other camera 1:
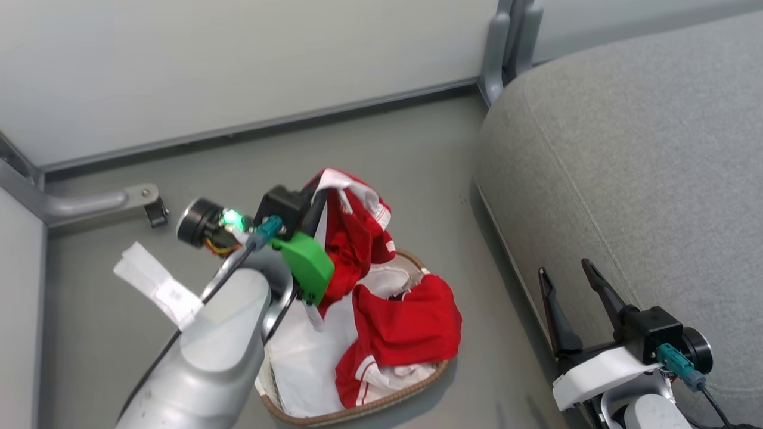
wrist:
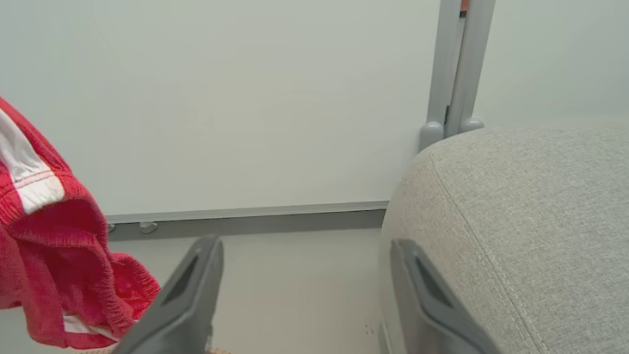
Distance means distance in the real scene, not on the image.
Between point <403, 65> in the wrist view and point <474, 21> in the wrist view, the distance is 12 centimetres.
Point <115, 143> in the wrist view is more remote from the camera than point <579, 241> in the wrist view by 47 centimetres.
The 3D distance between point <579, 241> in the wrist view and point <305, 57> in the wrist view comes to 51 centimetres.
